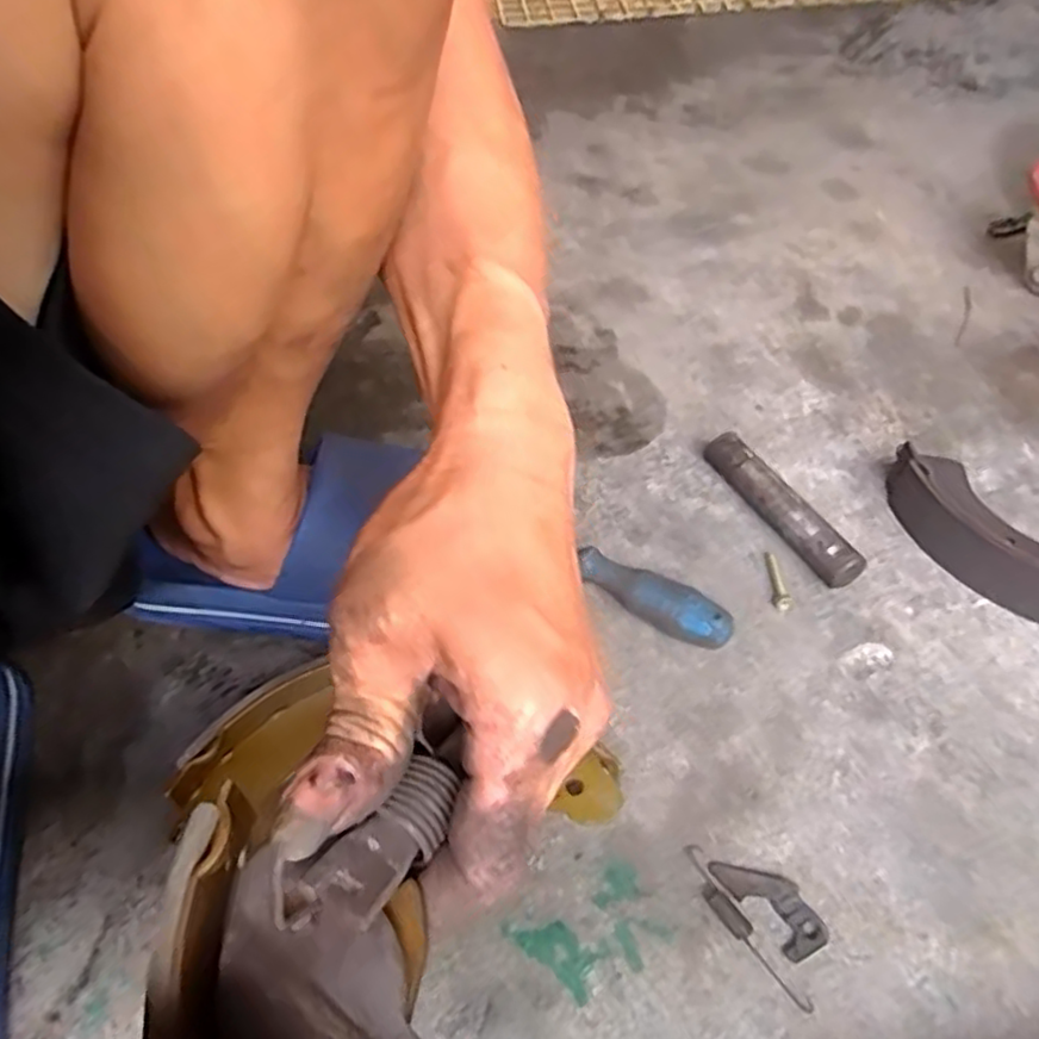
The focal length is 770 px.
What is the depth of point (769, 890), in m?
0.350
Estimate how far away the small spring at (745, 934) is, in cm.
34.2
